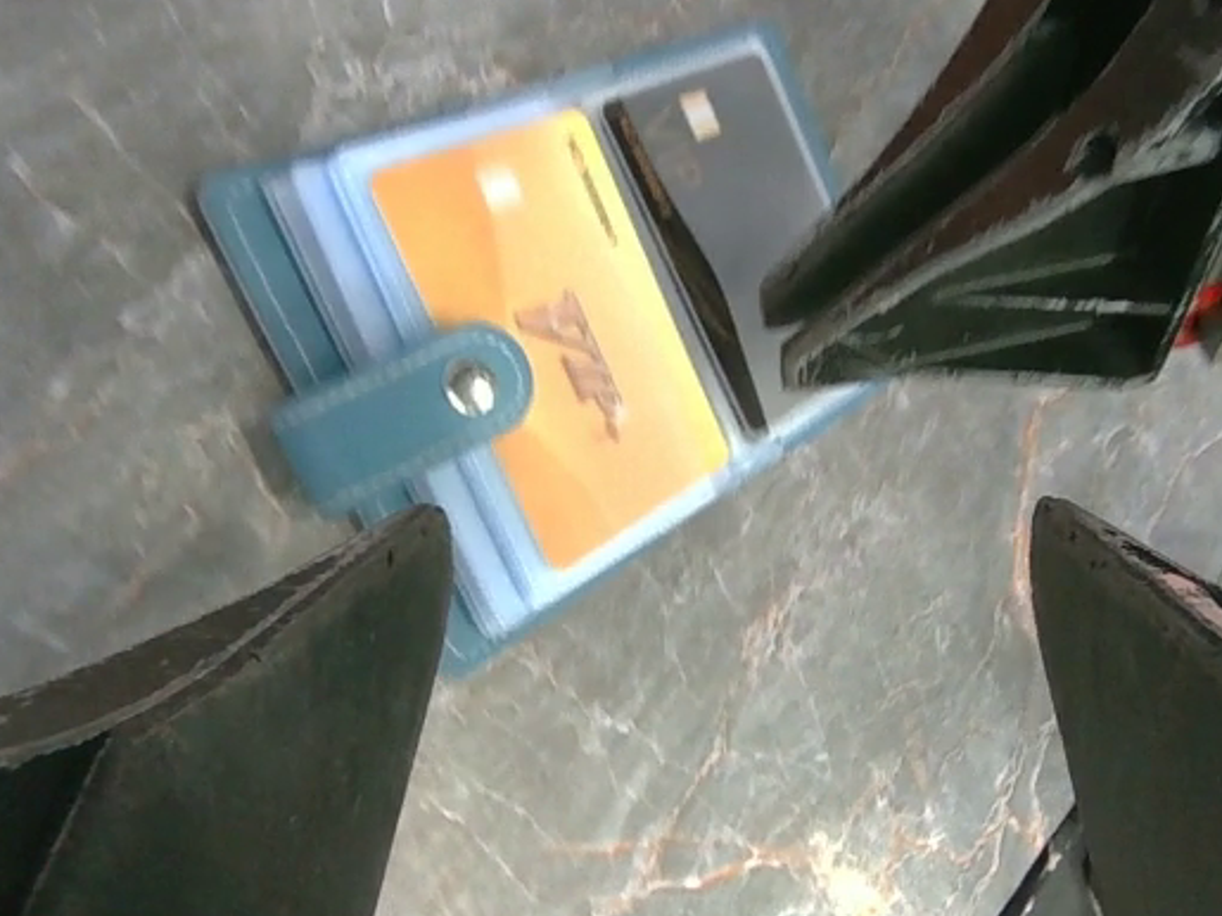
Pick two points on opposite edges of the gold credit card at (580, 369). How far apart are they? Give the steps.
Physical size ≈ 8.4 cm
Opposite edges: (474, 143), (647, 510)
Size in pixels = √((647 − 474)² + (510 − 143)²) = 406 px
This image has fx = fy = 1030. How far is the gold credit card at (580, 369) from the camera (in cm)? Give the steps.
Depth = focal length × physical size ÷ size in pixels = 1030 × 8.4 ÷ 406 = 21.3 cm
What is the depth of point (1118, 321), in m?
0.219
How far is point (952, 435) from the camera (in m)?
0.314
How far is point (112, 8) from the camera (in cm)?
17.8
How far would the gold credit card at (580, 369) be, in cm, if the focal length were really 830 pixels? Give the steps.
Depth = focal length × physical size ÷ size in pixels = 830 × 8.4 ÷ 406 = 17.2 cm
